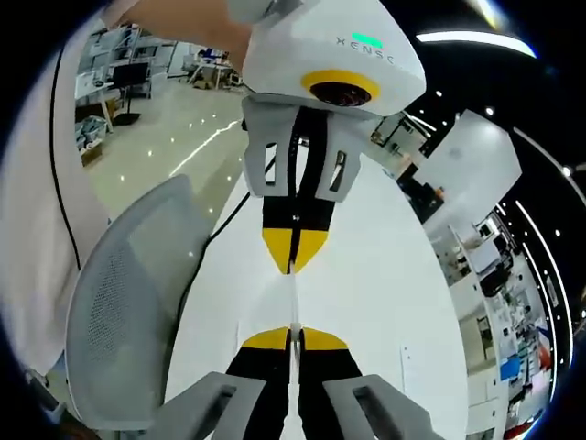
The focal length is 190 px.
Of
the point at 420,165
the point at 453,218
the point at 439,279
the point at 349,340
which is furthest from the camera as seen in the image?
the point at 420,165

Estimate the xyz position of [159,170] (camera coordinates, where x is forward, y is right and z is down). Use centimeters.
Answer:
(172.8, -153.0, -73.4)

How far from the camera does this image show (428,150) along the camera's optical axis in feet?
8.500

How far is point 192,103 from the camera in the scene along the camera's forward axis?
310.5cm

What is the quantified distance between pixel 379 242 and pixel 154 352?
2.613 ft

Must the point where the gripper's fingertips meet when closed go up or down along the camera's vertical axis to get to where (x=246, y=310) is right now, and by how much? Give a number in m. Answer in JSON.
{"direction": "down", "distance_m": 0.093}

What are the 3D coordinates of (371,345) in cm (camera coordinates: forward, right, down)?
(41.3, 20.0, 28.7)

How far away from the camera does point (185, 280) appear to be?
1.086 feet

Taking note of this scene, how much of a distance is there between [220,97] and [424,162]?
16.264ft

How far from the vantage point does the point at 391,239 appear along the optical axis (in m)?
0.800

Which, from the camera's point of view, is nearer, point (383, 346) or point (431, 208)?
point (383, 346)

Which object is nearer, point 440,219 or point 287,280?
point 287,280

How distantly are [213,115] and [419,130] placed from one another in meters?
5.319

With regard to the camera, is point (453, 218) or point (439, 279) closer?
point (439, 279)

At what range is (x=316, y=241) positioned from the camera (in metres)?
0.160

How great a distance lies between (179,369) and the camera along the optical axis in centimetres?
21.9

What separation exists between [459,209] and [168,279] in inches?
118.47

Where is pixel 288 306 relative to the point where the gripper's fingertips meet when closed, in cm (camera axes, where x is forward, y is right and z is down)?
(26.8, -2.2, 10.0)

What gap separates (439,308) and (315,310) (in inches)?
27.75

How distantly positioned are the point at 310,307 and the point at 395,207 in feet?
3.194

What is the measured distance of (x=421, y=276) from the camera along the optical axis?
74.6cm

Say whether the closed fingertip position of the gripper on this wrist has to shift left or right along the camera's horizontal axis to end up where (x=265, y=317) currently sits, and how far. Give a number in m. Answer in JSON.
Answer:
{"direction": "left", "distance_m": 0.067}

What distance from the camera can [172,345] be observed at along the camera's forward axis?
0.254m

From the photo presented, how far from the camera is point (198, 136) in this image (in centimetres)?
242.7

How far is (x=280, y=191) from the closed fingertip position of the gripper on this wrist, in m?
0.089

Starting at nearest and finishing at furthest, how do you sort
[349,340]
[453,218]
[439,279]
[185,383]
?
1. [185,383]
2. [349,340]
3. [439,279]
4. [453,218]

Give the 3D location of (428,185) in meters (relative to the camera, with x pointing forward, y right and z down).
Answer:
(2.174, 1.897, -0.686)
